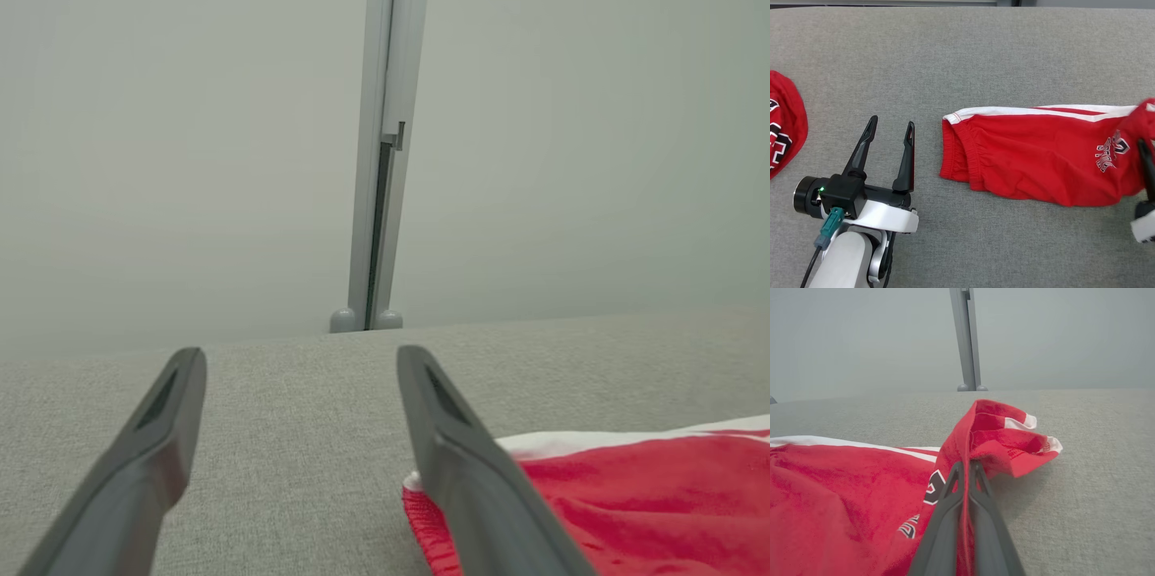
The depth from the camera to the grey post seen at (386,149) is 65.8 cm.
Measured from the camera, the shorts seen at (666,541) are 21.6 cm away.
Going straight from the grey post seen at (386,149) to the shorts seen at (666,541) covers 54.3 cm.
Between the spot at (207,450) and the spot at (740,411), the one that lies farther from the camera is the spot at (740,411).
